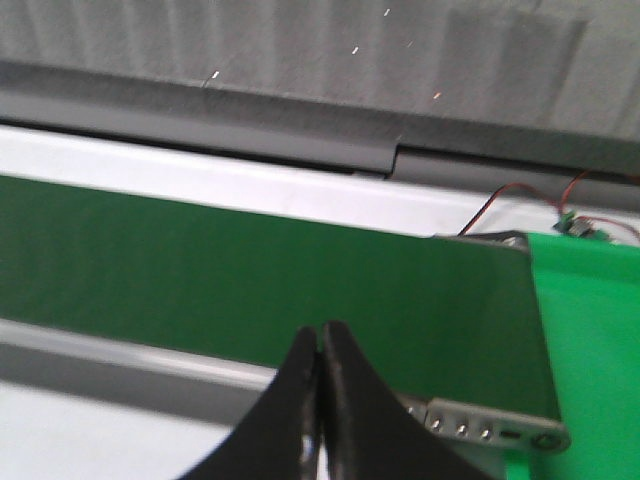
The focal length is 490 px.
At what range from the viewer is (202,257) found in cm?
37.8

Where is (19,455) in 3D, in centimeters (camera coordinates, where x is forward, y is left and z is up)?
(32.5, 19.5, -14.9)

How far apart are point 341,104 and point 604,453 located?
39.0 cm

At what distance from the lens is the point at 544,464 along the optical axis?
0.332m

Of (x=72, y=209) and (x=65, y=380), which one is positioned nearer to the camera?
(x=65, y=380)

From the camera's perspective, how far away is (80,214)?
412mm

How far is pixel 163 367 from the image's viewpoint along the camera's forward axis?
0.318 m

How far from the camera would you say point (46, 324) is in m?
0.323

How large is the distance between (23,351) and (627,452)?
430 mm

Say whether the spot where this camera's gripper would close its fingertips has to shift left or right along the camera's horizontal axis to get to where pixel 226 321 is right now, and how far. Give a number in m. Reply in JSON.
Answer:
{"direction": "left", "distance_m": 0.064}

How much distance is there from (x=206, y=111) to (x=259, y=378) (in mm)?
360

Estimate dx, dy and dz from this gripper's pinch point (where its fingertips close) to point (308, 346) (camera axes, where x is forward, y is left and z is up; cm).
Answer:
(-1.7, 0.5, 0.8)

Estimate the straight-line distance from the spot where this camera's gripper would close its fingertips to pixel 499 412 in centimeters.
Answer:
21.1

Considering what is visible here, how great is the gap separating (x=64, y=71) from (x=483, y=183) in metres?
0.507

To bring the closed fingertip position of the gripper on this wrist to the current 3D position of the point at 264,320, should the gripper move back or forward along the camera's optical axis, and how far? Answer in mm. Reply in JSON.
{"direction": "forward", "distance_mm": 217}

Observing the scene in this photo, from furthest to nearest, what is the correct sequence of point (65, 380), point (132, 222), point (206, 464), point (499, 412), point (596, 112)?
point (596, 112)
point (132, 222)
point (65, 380)
point (499, 412)
point (206, 464)

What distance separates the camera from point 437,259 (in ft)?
1.265

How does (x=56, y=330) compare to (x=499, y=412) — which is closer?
(x=499, y=412)

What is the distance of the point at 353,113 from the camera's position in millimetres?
542

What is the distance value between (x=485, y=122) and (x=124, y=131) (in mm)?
423

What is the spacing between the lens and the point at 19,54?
2.046 feet

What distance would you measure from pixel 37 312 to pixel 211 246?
4.92 inches

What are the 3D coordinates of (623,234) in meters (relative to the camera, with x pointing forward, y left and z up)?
(0.527, -0.325, -0.006)

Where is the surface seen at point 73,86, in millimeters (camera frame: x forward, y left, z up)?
(575, 281, 164)

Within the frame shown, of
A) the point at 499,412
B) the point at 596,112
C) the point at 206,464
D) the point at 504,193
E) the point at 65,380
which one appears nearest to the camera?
the point at 206,464

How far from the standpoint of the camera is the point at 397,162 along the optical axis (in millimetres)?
589

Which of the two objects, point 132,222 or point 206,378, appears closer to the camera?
point 206,378
